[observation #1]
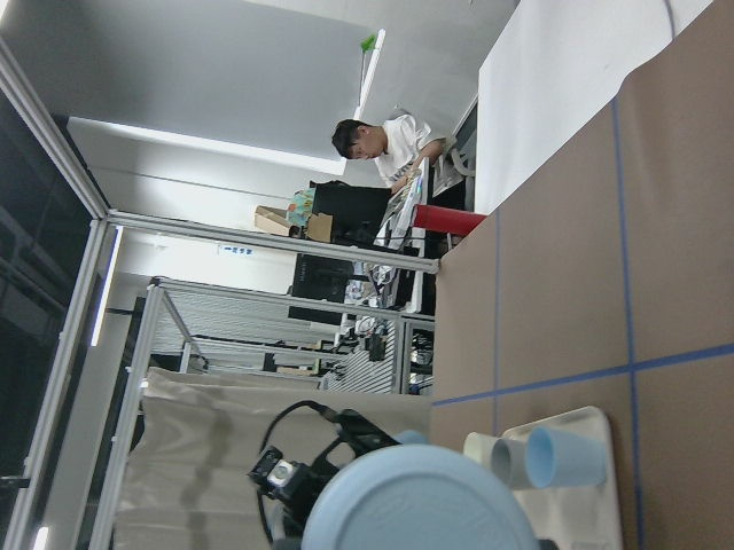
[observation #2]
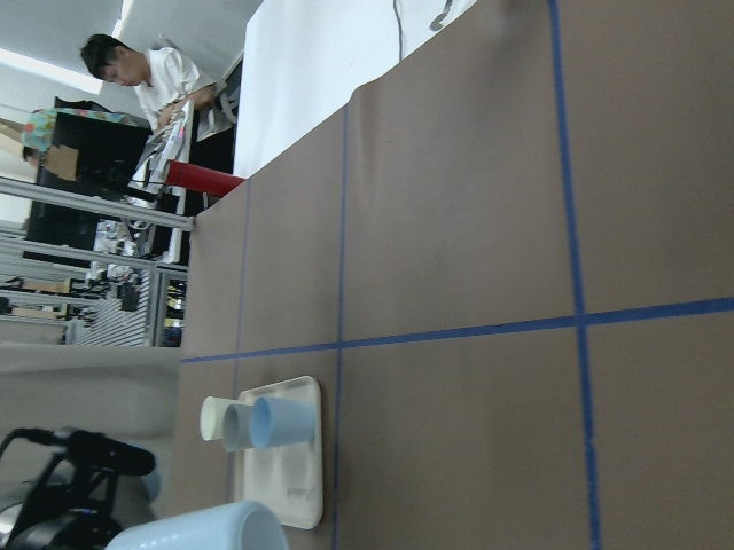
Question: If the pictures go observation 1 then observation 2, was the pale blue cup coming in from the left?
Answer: no

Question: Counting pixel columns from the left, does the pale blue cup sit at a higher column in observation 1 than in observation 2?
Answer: yes

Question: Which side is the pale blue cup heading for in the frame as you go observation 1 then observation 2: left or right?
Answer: left

